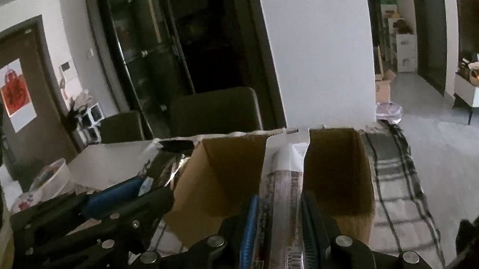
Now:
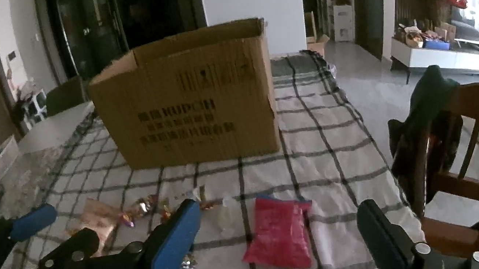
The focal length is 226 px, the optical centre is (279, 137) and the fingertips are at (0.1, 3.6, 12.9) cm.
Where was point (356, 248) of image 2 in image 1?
out of view
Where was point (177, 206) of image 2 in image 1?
out of view
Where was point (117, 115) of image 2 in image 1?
[194, 236]
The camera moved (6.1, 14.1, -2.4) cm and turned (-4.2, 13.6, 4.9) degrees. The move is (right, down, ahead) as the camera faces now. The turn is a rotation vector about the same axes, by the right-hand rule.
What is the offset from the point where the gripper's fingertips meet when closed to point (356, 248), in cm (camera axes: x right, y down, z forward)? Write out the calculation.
Same point in image 1: out of view, so can't triangulate
Depth by eye ≈ 17.8 cm
Right of the camera ≈ 7.0 cm
Down from the camera ≈ 10.1 cm
From the fingertips = (right, down, depth) - fingertips = (7.0, 10.1, 17.8) - (0.1, 3.6, 12.9) = (6.9, 6.5, 4.9) cm
Between the fingers? no
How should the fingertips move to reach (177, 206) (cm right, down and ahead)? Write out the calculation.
Same point in image 1: out of view, so can't triangulate
Depth by eye ≈ 22.9 cm
Right of the camera ≈ -11.5 cm
Down from the camera ≈ 7.8 cm
From the fingertips = (right, down, depth) - fingertips = (-11.5, 7.8, 22.9) - (0.1, 3.6, 12.9) = (-11.6, 4.2, 10.0) cm
Between the fingers? no
